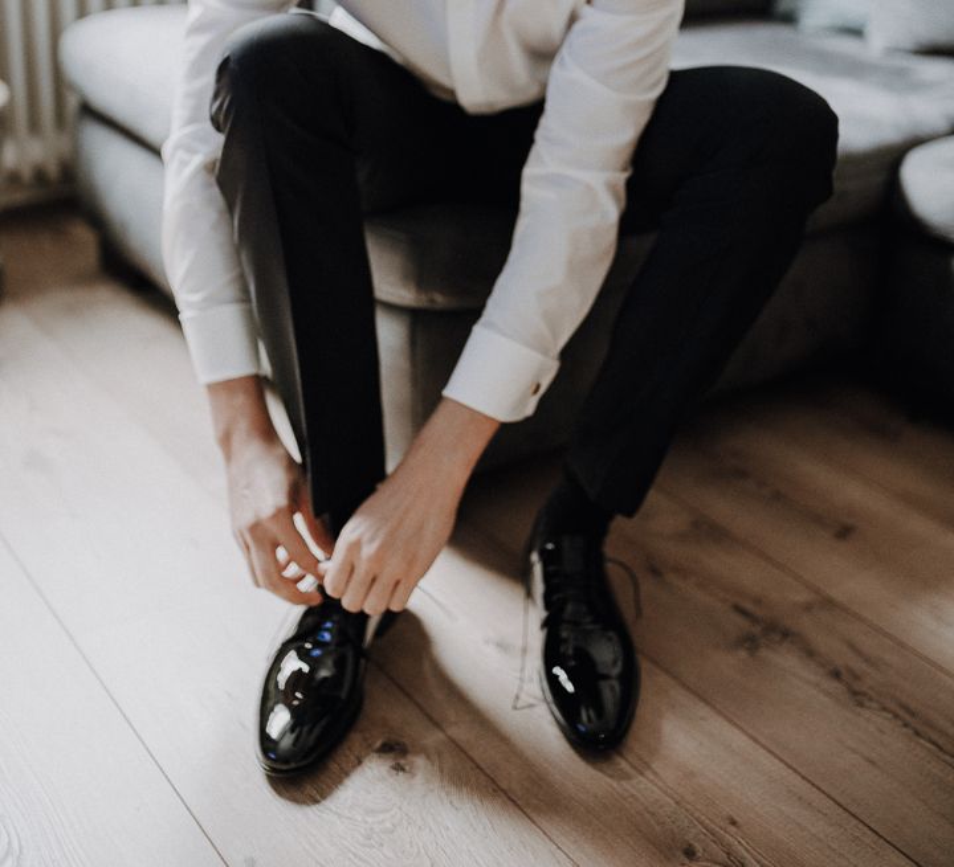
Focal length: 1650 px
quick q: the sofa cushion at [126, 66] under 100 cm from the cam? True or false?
False.
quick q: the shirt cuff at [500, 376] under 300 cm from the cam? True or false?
True.
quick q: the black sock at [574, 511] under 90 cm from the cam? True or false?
False.
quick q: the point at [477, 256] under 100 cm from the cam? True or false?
False.
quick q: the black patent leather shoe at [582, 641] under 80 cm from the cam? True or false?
False.
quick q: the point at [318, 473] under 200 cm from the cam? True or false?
True.
